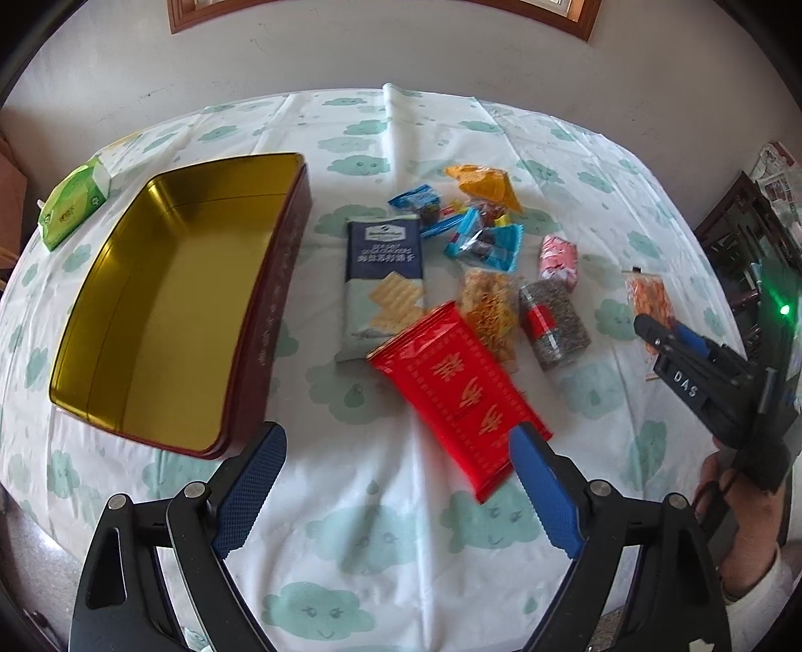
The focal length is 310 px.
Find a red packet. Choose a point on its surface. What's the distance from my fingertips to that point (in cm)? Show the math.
Where the fingertips would meet: at (398, 421), depth: about 13.1 cm
Red packet: at (459, 396), depth: about 16.8 cm
Forward = object depth - fingertip depth = 16.8 - 13.1 = 3.7 cm
Right of the fingertips: about 3.4 cm
Down from the fingertips: about -0.4 cm
Straight-line distance = sqrt(forward^2 + right^2 + down^2) = sqrt(3.7^2 + 3.4^2 + (-0.4)^2) = 5.0 cm
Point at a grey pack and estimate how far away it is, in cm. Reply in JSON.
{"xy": [552, 324], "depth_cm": 18.8}
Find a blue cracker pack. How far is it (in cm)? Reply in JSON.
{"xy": [384, 281], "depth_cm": 20.2}
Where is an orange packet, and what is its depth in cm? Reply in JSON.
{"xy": [484, 186], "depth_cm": 23.6}
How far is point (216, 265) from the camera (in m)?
0.219
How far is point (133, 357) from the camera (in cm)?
17.7
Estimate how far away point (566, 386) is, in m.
0.198
